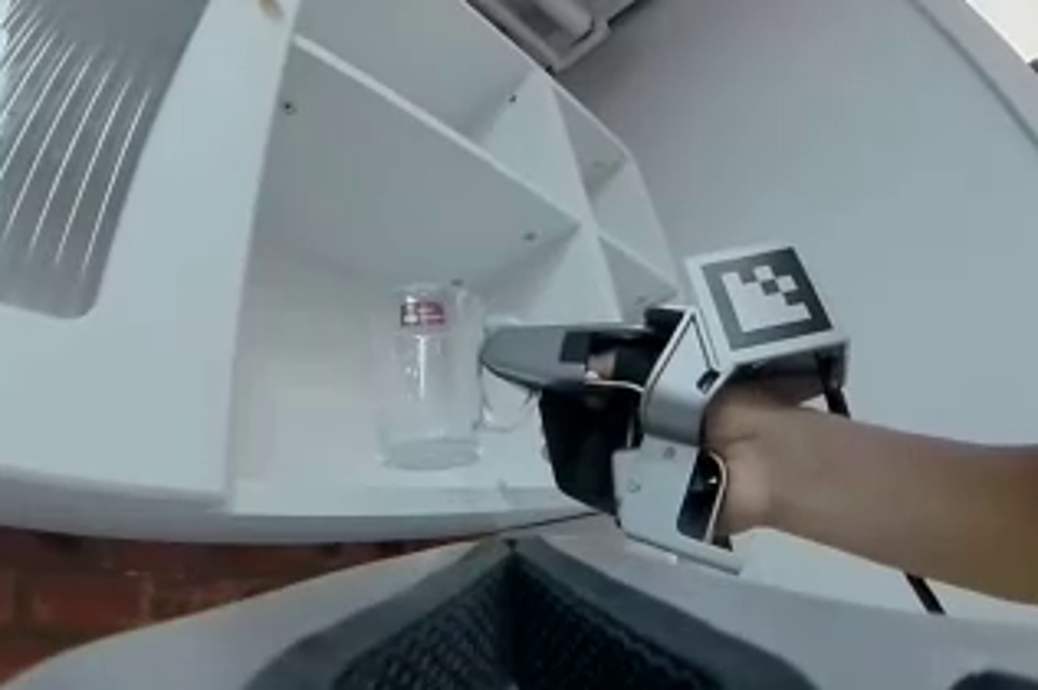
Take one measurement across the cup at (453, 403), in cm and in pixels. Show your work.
True size ≈ 10.8 cm
Edges: (453, 287), (453, 468)
Apparent size = 468 - 287 = 181 px
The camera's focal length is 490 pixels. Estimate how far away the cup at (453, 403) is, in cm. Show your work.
Depth = focal length * true size / apparent size = 490 * 10.8 / 181 = 29.2 cm
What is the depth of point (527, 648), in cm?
9.8
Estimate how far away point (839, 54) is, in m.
1.008
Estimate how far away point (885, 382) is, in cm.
80.3
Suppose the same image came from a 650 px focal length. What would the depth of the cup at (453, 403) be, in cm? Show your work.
Depth = focal length * true size / apparent size = 650 * 10.8 / 181 = 38.8 cm
